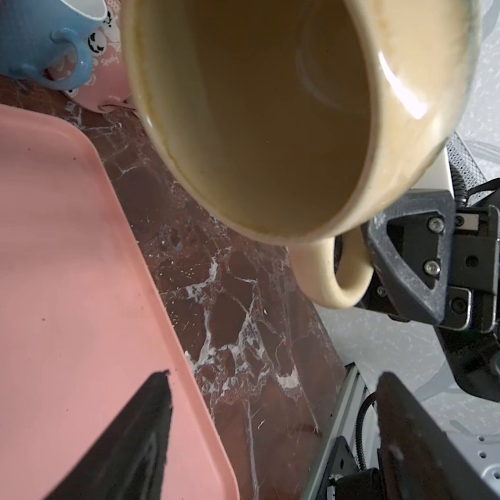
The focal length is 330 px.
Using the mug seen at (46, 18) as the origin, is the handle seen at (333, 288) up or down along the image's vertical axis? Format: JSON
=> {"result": "down"}
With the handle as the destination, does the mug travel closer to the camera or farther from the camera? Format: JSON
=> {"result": "closer"}
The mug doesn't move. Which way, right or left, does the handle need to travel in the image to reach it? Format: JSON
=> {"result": "left"}
